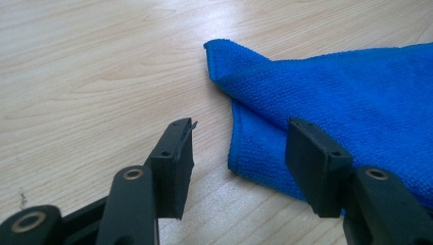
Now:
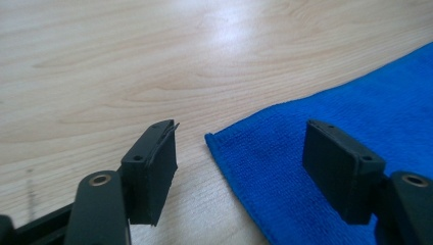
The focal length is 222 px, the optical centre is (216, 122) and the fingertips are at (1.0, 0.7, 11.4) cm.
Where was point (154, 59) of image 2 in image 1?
[101, 53]
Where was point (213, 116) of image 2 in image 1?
[154, 101]
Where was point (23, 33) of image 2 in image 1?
out of view
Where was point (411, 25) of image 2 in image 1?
[354, 0]
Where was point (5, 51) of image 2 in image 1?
out of view
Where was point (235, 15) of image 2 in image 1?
[183, 5]
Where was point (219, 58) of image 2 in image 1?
[163, 47]
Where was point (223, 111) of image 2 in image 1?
[163, 95]
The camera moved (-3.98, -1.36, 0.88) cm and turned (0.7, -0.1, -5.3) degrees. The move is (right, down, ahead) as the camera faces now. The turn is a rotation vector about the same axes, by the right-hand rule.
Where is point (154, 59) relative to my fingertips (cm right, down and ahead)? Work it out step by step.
Match in image 1: (101, 53)
Lens distortion: small
Corrected for the turn = (101, 53) rotated by (-0.7, 0.1, 5.3) degrees = (109, 46)
Disparity in x = 109 - 154 = -45 px
Pixels from centre = 109 - 216 = -107 px
Depth = (focal length * move right - pixels from centre * move ahead) / disparity = (222 * (-3.98) - (-107) * 0.88) / (-45) = (-883.56 - (-94.16)) / (-45) = -789.4 / (-45) = 17.5 cm
Right of the camera = (x - centre x) * depth / focal length = (154 - 216) * 17.5 / 222 = -4.9 cm
Down from the camera = (y - centre y) * depth / focal length = (59 - 122) * 17.5 / 222 = -5.0 cm
From the fingertips = (right, down, depth) - fingertips = (-4.9, -5.0, 17.5) - (1.0, 0.7, 11.4) = (-5.9, -5.7, 6.1) cm
Between the fingers? no
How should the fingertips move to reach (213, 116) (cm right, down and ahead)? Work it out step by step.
Match in image 1: (154, 101)
Lens distortion: small
Corrected for the turn = (154, 101) rotated by (-0.7, 0.1, 5.3) degrees = (157, 98)
Disparity in x = 157 - 213 = -56 px
Pixels from centre = 157 - 216 = -59 px
Depth = (focal length * move right - pixels from centre * move ahead) / disparity = (222 * (-3.98) - (-59) * 0.88) / (-56) = (-883.56 - (-51.92)) / (-56) = -831.64 / (-56) = 14.9 cm
Right of the camera = (x - centre x) * depth / focal length = (213 - 216) * 14.9 / 222 = -0.2 cm
Down from the camera = (y - centre y) * depth / focal length = (116 - 122) * 14.9 / 222 = -0.4 cm
From the fingertips = (right, down, depth) - fingertips = (-0.2, -0.4, 14.9) - (1.0, 0.7, 11.4) = (-1.2, -1.1, 3.5) cm
Between the fingers? no
